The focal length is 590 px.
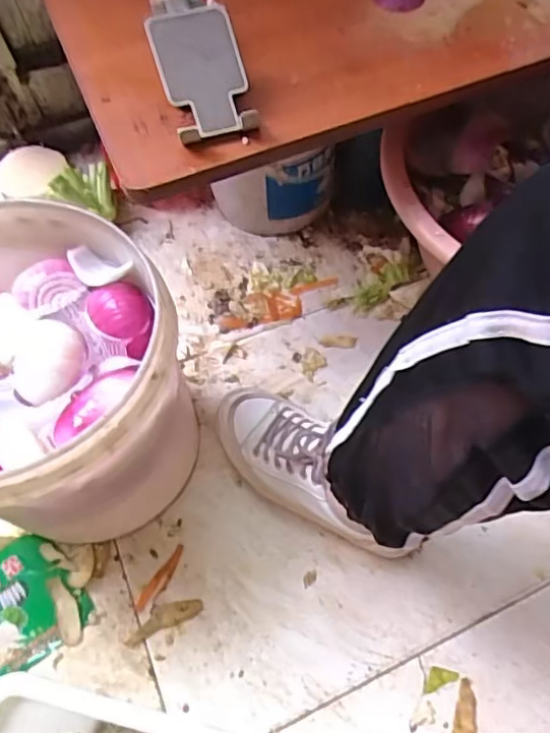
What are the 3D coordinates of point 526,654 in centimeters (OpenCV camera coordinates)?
(24.4, 27.9, 52.6)

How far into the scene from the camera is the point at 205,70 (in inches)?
19.57

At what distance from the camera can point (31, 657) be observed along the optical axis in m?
0.579

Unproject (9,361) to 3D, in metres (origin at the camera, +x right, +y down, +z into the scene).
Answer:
(-0.207, -0.002, 0.510)

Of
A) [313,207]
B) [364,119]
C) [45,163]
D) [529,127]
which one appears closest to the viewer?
[364,119]

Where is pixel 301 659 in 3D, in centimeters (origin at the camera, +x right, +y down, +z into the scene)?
(2.8, 28.0, 55.0)

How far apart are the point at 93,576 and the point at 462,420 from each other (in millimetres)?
460

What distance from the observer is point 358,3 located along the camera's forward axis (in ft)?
1.841

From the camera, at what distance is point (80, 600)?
0.598 m

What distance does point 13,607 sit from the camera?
599 millimetres

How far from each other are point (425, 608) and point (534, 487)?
0.349 meters

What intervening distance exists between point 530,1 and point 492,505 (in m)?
0.525

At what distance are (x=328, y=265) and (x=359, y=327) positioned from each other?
0.347 feet

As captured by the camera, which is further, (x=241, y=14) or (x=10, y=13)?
(x=10, y=13)

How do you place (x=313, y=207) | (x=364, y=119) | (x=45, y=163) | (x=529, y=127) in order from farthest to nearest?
(x=45, y=163), (x=313, y=207), (x=529, y=127), (x=364, y=119)

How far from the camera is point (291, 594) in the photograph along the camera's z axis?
1.896ft

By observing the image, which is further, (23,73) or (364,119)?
(23,73)

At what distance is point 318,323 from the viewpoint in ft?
2.384

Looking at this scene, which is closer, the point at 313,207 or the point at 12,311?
the point at 12,311

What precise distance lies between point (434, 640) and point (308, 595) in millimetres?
130

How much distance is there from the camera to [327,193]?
0.795m

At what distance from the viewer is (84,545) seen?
61.8 centimetres

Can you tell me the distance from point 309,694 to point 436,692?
119 millimetres
